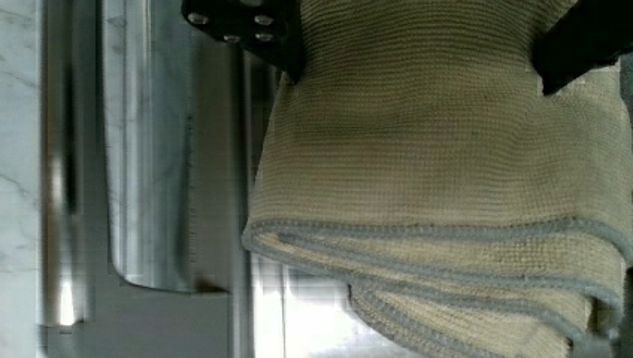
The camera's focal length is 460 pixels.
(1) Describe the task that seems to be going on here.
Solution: A gripper seems to be handling a folded cloth beside a metal appliance.
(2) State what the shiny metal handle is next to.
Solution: The handle is next to a folded tan cloth with grey edging.
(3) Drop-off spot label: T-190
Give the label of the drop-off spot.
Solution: T-190
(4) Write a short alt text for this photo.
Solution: Folded tan cloth with grey edging by a metal appliance
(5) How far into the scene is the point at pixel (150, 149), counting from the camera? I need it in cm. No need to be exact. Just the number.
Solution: 31
